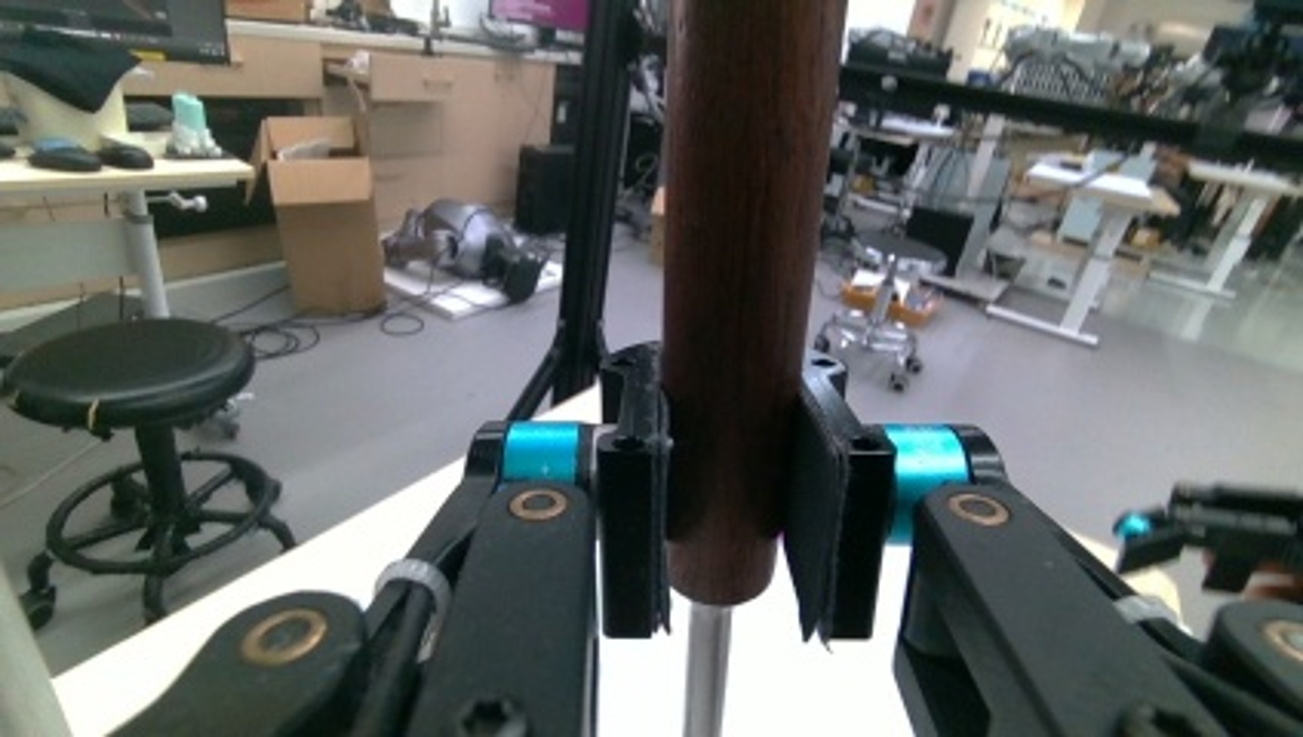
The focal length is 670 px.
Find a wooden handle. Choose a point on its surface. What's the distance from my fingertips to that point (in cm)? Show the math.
Where the fingertips would meet: pixel (708, 411), depth: about 11.4 cm
Wooden handle: pixel (754, 47), depth: about 7.4 cm
Ahead = object depth - fingertip depth = 7.4 - 11.4 = -4.0 cm
Right of the fingertips: about 0.2 cm
Down from the fingertips: about -4.3 cm
Total distance = sqrt(ahead^2 + right^2 + down^2) = sqrt((-4.0)^2 + 0.2^2 + (-4.3)^2) = 5.9 cm
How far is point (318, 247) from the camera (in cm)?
208.2
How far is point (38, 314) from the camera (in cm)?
182.6
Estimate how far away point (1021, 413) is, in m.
2.25
